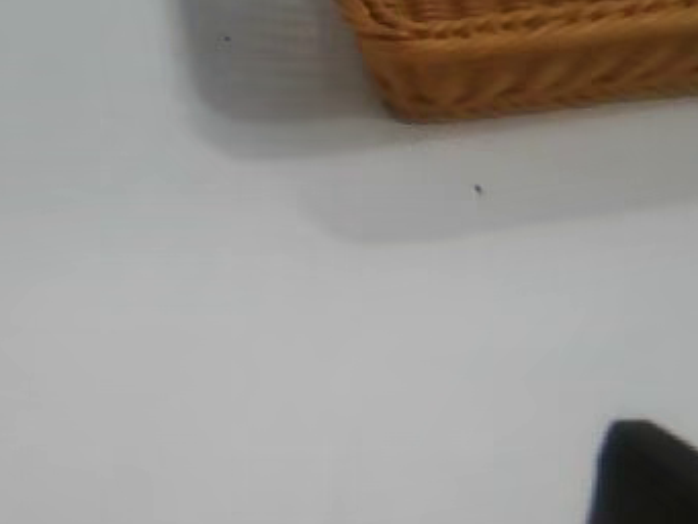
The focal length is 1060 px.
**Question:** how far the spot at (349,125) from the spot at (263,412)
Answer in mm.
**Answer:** 140

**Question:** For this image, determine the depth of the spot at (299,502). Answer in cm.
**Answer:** 35.0

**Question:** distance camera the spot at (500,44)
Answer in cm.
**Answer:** 38.1

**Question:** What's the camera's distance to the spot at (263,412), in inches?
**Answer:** 14.5

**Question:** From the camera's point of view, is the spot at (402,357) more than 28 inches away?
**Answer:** no

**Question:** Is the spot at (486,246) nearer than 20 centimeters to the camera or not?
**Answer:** no

